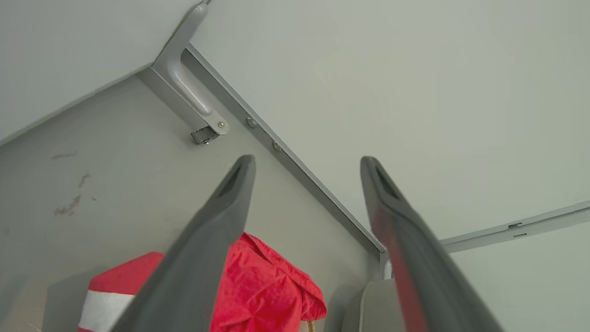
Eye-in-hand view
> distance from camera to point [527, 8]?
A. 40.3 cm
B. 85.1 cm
A
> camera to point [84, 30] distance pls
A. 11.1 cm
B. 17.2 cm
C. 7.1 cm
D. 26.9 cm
D
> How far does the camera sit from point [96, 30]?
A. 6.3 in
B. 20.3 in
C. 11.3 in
C
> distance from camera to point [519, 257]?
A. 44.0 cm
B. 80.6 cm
B
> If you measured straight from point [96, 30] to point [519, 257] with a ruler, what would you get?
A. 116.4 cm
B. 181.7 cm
A
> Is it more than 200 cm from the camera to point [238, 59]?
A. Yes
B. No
B
